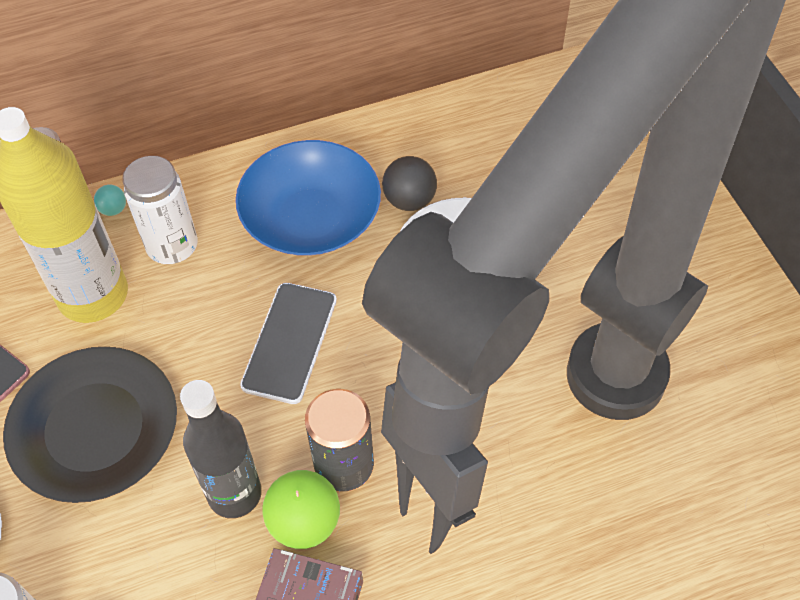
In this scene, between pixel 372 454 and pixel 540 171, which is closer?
pixel 540 171

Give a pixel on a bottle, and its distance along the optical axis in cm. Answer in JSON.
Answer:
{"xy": [219, 453], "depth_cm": 100.4}

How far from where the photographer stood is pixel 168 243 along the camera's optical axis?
4.152ft

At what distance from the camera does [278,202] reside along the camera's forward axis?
1.352 meters

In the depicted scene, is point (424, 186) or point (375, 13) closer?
point (424, 186)

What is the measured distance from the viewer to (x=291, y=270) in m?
1.300

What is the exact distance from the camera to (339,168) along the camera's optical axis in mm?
1362

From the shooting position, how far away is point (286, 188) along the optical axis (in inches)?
53.64

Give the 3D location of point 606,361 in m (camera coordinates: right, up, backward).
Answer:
(0.223, -0.067, -1.138)

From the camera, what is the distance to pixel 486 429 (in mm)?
1181

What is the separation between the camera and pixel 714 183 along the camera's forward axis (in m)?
0.864

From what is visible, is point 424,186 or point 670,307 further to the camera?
point 424,186

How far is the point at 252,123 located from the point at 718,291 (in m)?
0.774

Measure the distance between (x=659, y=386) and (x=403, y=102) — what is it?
0.542 m

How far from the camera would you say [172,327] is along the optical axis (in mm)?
1258

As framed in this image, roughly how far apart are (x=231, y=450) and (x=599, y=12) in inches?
77.79

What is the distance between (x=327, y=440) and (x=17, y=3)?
2.360 ft

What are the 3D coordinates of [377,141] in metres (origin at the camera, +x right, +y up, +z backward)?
(-0.030, 0.212, -1.411)

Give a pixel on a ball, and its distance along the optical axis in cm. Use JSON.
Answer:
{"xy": [110, 200], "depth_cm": 131.9}
